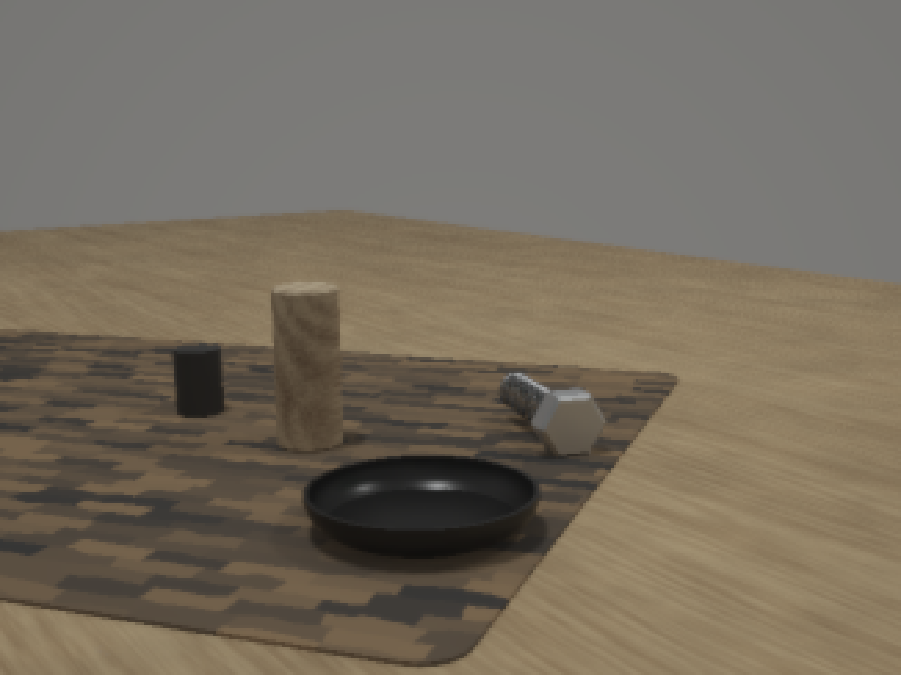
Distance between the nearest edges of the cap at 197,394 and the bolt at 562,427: 12.7 centimetres
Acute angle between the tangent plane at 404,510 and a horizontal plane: 0°
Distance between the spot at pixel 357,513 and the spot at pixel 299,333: 9.8 centimetres
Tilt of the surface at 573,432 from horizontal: 90°
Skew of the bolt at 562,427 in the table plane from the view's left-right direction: 72°
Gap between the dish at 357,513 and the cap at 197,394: 13.9 centimetres
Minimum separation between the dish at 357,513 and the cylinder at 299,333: 6.0 centimetres
